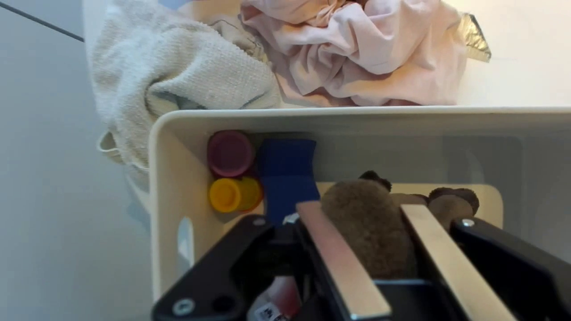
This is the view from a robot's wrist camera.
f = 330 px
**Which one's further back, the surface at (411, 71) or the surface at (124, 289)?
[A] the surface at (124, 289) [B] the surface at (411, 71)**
A

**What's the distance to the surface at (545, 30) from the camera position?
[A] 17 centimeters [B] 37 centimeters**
B

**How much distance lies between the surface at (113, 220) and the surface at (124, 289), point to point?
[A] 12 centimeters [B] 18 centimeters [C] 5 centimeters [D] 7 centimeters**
A

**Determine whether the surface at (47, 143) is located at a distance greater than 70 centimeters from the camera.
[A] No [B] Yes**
A

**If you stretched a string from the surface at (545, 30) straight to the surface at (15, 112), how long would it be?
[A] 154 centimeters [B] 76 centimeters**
B

